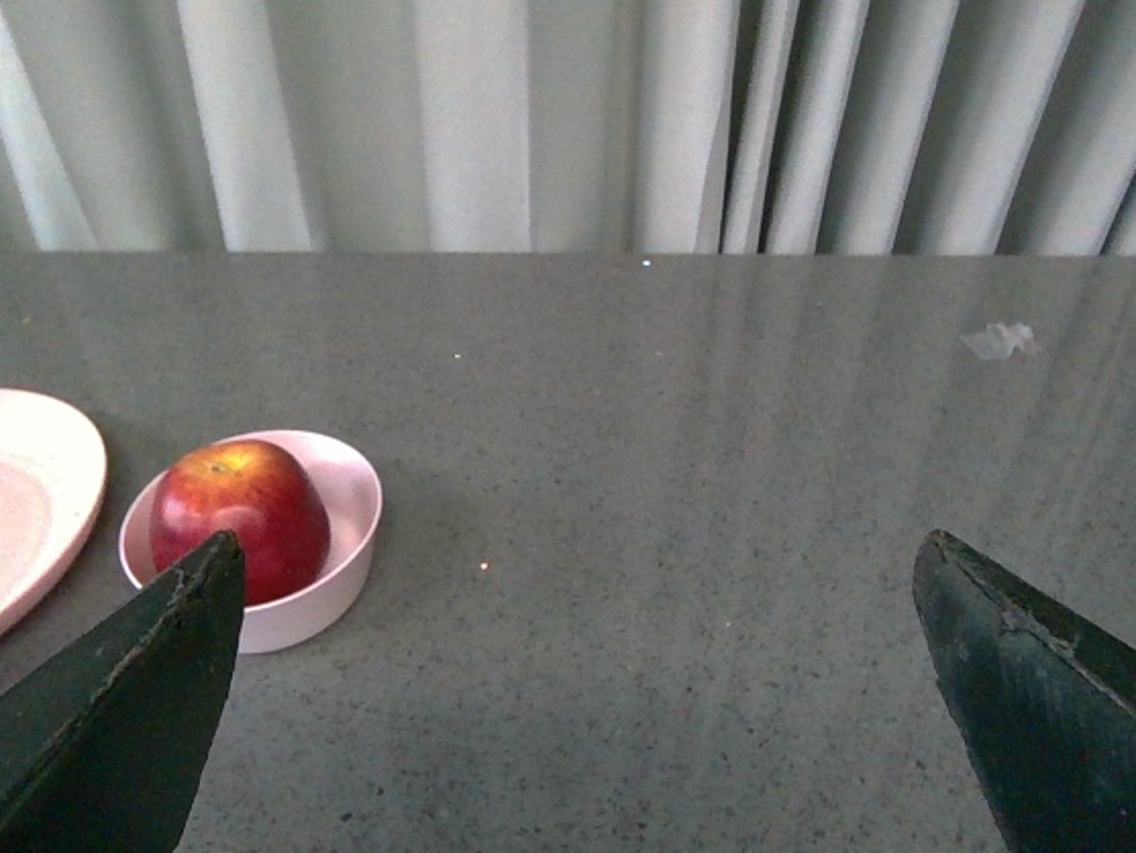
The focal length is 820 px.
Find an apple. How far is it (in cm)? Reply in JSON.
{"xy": [247, 486], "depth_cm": 35.6}
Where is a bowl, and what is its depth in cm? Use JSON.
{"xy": [345, 480], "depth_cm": 42.6}
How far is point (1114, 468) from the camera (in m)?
0.472
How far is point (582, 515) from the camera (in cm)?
44.2
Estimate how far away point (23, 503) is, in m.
0.448
